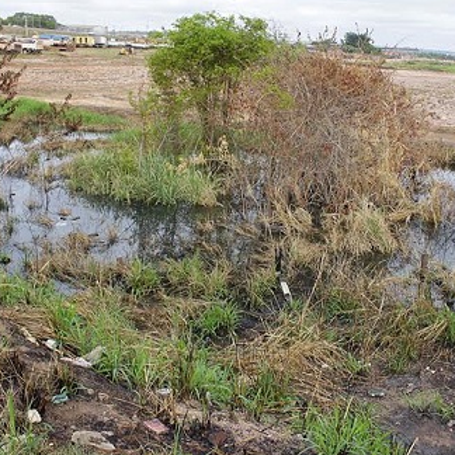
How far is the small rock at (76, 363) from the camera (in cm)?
451.6
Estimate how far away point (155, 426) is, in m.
3.727
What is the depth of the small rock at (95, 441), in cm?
342.8
